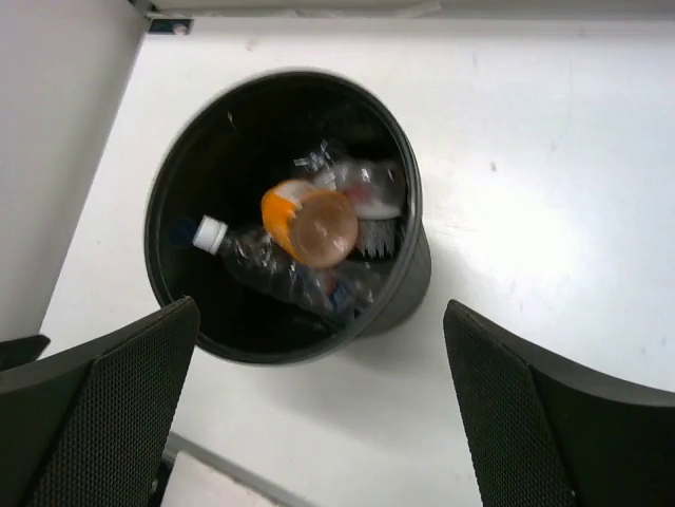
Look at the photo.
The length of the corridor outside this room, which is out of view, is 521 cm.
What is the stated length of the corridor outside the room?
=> 521 cm
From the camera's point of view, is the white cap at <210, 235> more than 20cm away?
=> Yep.
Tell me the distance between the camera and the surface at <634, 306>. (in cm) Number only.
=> 44.7
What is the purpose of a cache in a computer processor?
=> It stores frequently used data close to the processor so that the data can be accessed more quickly.
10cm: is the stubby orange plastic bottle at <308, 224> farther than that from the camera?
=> Yep.
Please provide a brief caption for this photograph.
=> Discarded bottles inside a black bin
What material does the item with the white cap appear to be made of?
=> It appears to be made of clear plastic.
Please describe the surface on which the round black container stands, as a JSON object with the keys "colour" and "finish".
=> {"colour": "white", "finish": "smooth"}
